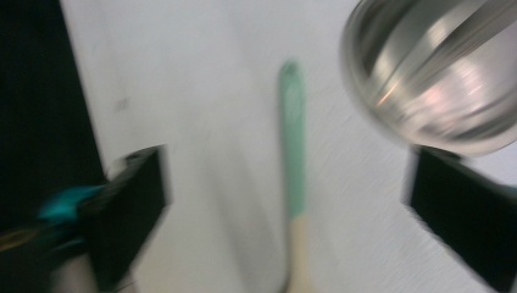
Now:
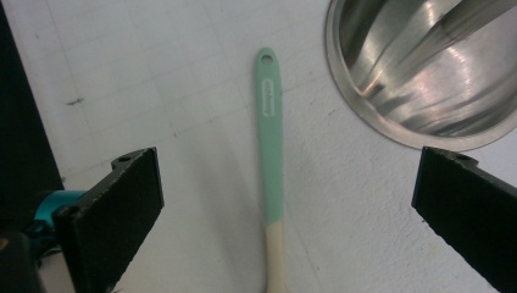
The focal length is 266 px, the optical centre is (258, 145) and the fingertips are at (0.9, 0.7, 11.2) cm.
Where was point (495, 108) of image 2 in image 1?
[504, 118]
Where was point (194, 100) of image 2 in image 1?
[226, 106]
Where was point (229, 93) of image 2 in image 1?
[258, 99]
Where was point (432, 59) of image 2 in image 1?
[441, 74]
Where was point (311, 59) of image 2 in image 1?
[331, 70]
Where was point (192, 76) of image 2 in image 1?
[225, 84]
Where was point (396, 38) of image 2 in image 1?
[408, 55]
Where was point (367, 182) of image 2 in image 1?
[384, 183]
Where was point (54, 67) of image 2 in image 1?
[106, 75]
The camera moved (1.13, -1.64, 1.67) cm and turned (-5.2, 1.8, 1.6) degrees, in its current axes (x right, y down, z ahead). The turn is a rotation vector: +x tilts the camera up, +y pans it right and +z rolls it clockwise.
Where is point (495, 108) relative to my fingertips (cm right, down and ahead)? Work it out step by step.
In image 1: (504, 118)
Lens distortion: small
With the camera's turn undone = (504, 118) rotated by (5.2, -1.8, -1.6) degrees = (491, 88)
Parallax in y = 88 - 108 = -20 px
Pixels from centre = 88 - 145 = -57 px
Depth = (focal length * move down - pixels from centre * move ahead) / parallax = (266 * (-1.64) - (-57) * 1.67) / (-20) = (-436.24 - (-95.19)) / (-20) = -341.05 / (-20) = 17.1 cm
Right of the camera: about 15.4 cm
Down from the camera: about -2.5 cm
Offset = (right, down, depth) - fingertips = (15.4, -2.5, 17.1) - (0.9, 0.7, 11.2) = (14.5, -3.2, 5.9) cm
Between the fingers? no
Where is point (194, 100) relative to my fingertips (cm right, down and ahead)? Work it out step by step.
In image 1: (226, 106)
Lens distortion: small
With the camera's turn undone = (226, 106) rotated by (5.2, -1.8, -1.6) degrees = (215, 82)
Parallax in x = 215 - 194 = 21 px
Pixels from centre = 215 - 258 = -43 px
Depth = (focal length * move right - pixels from centre * move ahead) / parallax = (266 * 1.13 - (-43) * 1.67) / 21 = (300.58 - (-71.81)) / 21 = 372.39 / 21 = 17.7 cm
Right of the camera = (x - centre x) * depth / focal length = (194 - 258) * 17.7 / 266 = -4.3 cm
Down from the camera = (y - centre y) * depth / focal length = (100 - 145) * 17.7 / 266 = -3.0 cm
Offset = (right, down, depth) - fingertips = (-4.3, -3.0, 17.7) - (0.9, 0.7, 11.2) = (-5.2, -3.7, 6.5) cm
Between the fingers? no
